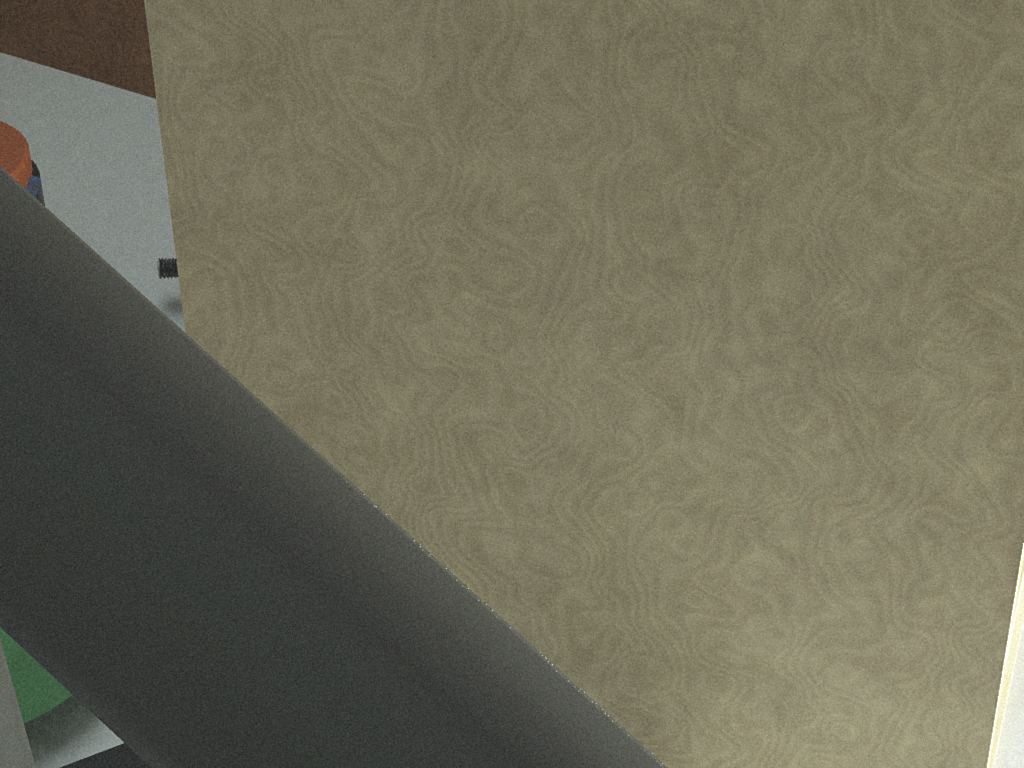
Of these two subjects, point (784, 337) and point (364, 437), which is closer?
point (784, 337)

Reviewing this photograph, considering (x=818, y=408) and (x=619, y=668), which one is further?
(x=619, y=668)

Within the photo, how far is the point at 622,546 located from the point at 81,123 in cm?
67.7

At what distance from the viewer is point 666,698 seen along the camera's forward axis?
0.989 metres

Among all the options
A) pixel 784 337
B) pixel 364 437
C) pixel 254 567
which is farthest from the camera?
pixel 364 437

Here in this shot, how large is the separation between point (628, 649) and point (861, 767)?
0.334 feet

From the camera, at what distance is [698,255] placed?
33.33 inches

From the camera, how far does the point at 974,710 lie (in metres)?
0.944

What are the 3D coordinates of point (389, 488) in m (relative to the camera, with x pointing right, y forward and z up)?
(-0.047, 0.961, -0.040)

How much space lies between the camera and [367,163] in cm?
86.3

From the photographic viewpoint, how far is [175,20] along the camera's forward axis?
2.785 ft

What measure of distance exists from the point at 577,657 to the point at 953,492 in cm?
18.3

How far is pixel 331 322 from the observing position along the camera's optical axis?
915mm

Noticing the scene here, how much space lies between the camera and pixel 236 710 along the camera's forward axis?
0.517 m

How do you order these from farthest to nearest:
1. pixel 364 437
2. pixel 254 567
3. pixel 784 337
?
pixel 364 437 → pixel 784 337 → pixel 254 567

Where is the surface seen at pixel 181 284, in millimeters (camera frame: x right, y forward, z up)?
(-121, 925, 36)

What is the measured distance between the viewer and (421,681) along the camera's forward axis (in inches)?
20.38

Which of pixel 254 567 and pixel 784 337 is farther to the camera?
pixel 784 337

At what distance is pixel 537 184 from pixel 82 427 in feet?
1.133

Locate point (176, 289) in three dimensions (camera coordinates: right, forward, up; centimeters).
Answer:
(-18.4, 138.7, 5.2)

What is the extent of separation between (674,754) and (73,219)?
584 mm

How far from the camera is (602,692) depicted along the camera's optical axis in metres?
0.998

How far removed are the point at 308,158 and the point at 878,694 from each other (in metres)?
0.297
